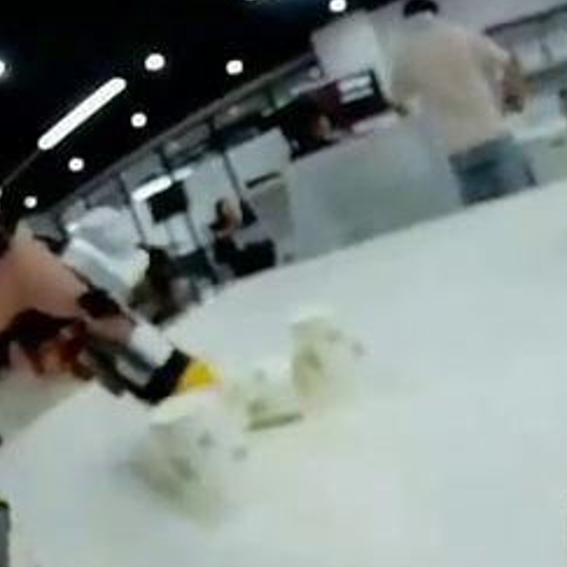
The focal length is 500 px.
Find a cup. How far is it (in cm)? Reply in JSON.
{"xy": [325, 353], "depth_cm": 41.9}
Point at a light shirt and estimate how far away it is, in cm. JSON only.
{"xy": [444, 68], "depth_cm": 220.9}
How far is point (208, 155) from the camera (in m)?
5.572
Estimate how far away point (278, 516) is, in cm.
30.1
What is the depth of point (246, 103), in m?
5.624
